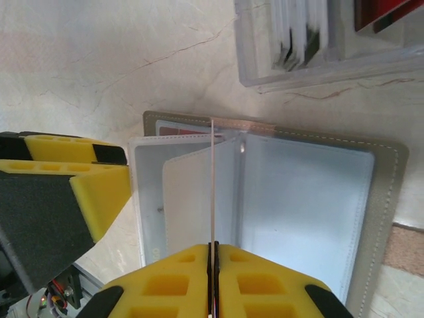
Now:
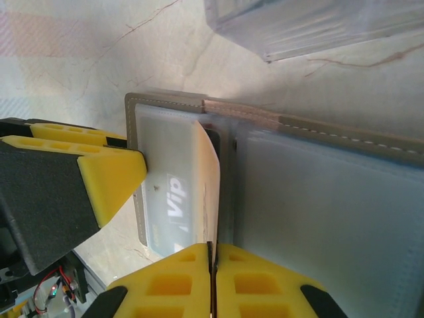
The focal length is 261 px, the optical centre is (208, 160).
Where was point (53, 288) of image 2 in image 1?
[43, 299]
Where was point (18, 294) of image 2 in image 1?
[10, 306]
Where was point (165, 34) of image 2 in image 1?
[180, 69]
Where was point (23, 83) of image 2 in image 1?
[17, 100]
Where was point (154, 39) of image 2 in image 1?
[169, 72]
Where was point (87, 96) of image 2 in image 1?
[97, 113]
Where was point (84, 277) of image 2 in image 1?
[79, 282]
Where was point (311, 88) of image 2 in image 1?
[288, 110]
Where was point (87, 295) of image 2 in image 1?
[81, 300]
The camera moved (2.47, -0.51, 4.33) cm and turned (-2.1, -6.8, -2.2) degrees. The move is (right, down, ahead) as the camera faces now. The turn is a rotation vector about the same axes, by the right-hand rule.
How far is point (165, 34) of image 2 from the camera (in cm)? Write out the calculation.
Same point in image 1: (180, 69)
Lens distortion: small
Without the rotation = (180, 69) rotated by (2.1, 6.8, 2.2) degrees = (215, 58)
Disparity in x = 215 − 165 = 50 px
Pixels from centre = 215 − 208 = 7 px
Depth = (focal length × move right − pixels from centre × move ahead) ÷ disparity = (261 × 2.47 − 7 × 4.33) ÷ 50 = (644.67 − 30.31) ÷ 50 = 614.36 ÷ 50 = 12.3 cm
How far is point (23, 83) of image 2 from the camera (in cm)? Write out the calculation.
Same point in image 1: (17, 100)
Lens distortion: small
Without the rotation = (17, 100) rotated by (2.1, 6.8, 2.2) degrees = (62, 88)
Disparity in x = 62 − 23 = 39 px
Pixels from centre = 62 − 208 = -146 px
Depth = (focal length × move right − pixels from centre × move ahead) ÷ disparity = (261 × 2.47 − (-146) × 4.33) ÷ 39 = (644.67 − (-632.18)) ÷ 39 = 1276.85 ÷ 39 = 32.7 cm
